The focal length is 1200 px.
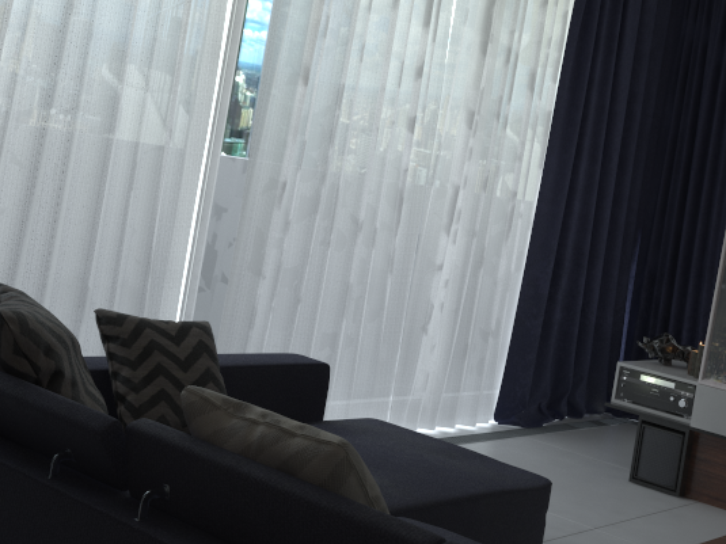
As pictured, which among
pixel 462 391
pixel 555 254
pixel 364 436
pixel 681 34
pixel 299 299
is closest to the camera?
pixel 364 436

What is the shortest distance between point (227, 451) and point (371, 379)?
3.00m

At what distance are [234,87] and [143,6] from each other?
2.14 ft

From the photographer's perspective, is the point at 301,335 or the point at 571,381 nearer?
the point at 301,335

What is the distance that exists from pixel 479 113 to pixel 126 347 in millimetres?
2633

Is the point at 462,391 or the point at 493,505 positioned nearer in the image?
the point at 493,505

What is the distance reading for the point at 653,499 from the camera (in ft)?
16.9

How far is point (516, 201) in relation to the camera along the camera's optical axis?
607 cm

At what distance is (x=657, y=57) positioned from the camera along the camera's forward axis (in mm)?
6803

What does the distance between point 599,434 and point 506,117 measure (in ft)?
5.92

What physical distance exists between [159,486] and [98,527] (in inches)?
5.5

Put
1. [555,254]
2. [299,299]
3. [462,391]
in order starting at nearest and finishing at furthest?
[299,299] → [462,391] → [555,254]

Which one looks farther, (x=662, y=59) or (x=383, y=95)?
(x=662, y=59)

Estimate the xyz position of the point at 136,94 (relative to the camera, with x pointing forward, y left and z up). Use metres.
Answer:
(4.27, 0.80, 0.63)

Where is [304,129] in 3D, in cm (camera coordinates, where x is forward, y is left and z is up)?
(483, 23, 57)

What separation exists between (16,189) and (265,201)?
41.8 inches

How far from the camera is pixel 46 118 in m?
3.97

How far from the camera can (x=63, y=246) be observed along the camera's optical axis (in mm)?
4212

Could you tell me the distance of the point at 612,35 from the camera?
6.37 m

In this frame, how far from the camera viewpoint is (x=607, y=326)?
6.83 m

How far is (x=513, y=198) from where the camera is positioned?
5.95 metres

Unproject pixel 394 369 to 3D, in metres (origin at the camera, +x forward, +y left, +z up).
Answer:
(5.54, -0.15, -0.44)

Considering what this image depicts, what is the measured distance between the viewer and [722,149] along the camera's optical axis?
6.75 metres
